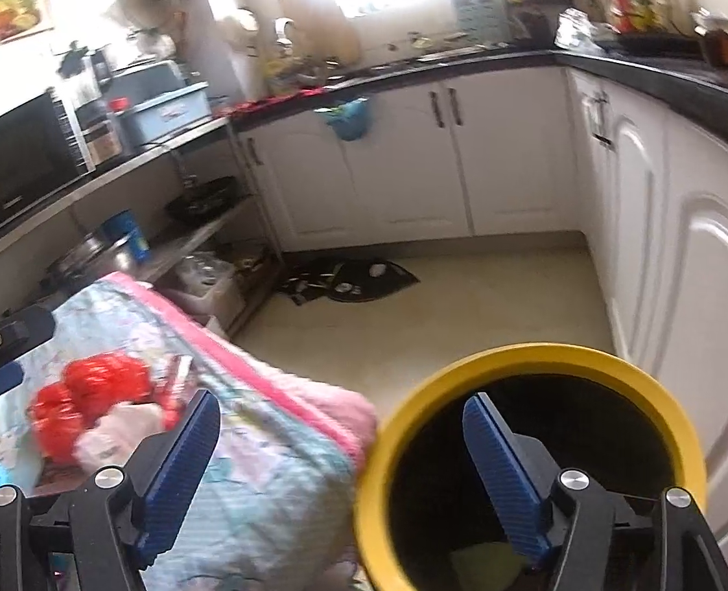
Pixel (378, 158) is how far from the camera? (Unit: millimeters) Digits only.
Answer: 1374
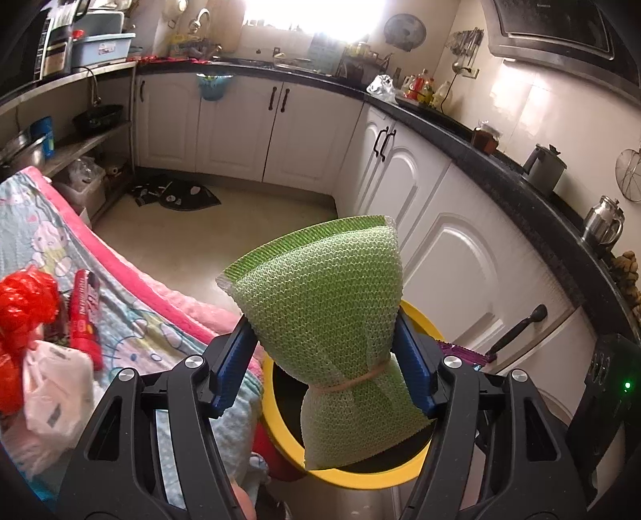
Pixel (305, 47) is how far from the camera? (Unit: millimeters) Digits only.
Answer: 1203
